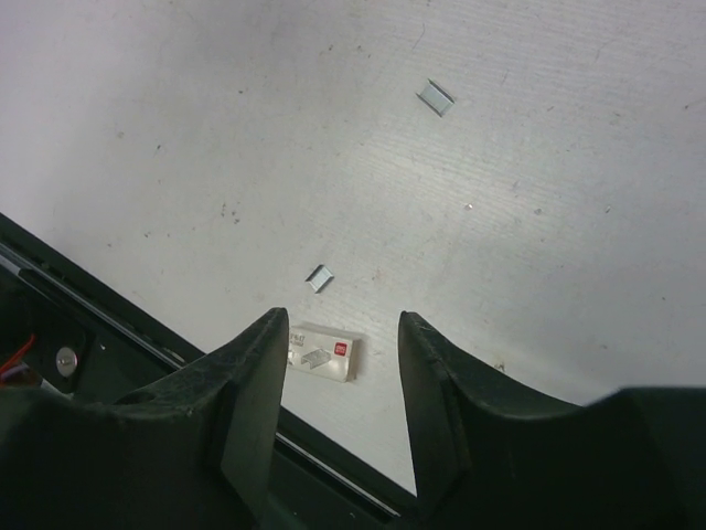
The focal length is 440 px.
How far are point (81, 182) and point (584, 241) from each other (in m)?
0.45

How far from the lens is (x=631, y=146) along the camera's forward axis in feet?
0.82

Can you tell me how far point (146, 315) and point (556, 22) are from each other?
392 mm

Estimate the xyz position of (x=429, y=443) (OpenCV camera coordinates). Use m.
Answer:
(0.018, 0.040, 0.096)

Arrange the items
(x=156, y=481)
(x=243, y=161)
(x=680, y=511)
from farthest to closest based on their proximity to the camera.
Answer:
(x=243, y=161) > (x=156, y=481) > (x=680, y=511)

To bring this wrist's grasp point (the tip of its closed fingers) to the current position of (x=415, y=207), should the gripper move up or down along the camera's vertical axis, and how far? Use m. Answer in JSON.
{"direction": "up", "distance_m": 0.058}

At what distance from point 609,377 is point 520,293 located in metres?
0.07

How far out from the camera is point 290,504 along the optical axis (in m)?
0.33

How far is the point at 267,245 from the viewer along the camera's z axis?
345mm

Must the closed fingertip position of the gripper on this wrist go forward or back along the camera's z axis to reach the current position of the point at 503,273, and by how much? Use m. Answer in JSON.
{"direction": "forward", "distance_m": 0.126}

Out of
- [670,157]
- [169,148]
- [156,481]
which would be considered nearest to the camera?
[156,481]

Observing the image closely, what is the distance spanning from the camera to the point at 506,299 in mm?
274

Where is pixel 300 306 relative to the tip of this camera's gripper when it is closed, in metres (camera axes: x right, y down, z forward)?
(-0.035, 0.014, 0.182)

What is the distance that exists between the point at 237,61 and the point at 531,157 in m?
0.25

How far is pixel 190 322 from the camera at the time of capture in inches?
14.68

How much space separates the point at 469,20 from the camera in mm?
289

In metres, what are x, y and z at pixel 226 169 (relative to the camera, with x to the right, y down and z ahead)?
(-0.104, -0.079, 0.363)

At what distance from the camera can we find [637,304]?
24.7 cm

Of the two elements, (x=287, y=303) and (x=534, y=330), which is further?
(x=287, y=303)

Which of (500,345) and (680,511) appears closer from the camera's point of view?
(680,511)

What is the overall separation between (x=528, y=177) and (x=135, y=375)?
367 millimetres

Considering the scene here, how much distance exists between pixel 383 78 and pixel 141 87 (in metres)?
0.24

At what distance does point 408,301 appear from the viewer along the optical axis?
299 mm

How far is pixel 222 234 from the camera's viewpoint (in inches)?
14.28

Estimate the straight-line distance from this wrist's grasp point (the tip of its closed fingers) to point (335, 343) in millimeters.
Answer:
157

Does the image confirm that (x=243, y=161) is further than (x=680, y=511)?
Yes

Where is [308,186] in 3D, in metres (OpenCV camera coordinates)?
(-0.032, -0.059, 0.332)
